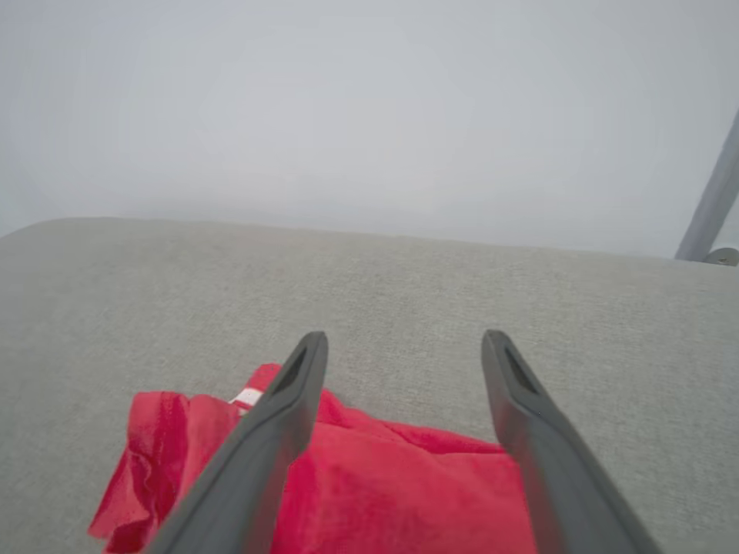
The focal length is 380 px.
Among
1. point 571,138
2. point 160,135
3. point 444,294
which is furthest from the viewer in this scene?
point 160,135

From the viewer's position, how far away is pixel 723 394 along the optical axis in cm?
22.0

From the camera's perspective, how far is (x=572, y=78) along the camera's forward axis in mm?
409

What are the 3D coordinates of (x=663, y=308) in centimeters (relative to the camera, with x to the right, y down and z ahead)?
(23.4, 2.6, 28.3)

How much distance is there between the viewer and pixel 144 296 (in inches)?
14.84

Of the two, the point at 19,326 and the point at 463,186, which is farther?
the point at 463,186

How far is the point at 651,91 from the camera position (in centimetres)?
39.2

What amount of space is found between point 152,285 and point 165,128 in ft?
1.158

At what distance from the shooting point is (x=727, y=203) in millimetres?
436

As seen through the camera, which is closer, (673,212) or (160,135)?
(673,212)

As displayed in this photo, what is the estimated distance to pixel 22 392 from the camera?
11.97 inches

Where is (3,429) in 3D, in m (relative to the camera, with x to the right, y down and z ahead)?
(-0.266, 0.111, 0.280)

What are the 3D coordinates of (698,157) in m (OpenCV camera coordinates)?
(0.392, -0.143, 0.415)

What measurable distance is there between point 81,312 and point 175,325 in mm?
115

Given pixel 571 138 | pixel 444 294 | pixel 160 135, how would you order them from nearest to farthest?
pixel 444 294 → pixel 571 138 → pixel 160 135

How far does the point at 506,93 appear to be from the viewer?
1.447 feet

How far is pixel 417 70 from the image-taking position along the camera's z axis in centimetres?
45.5

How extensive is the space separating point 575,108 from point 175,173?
0.630 m

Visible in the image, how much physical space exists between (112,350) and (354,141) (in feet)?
1.263

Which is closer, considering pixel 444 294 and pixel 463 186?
pixel 444 294

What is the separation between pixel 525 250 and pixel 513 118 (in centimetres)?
19.3

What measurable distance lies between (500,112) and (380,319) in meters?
0.321

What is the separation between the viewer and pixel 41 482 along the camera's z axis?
244 mm
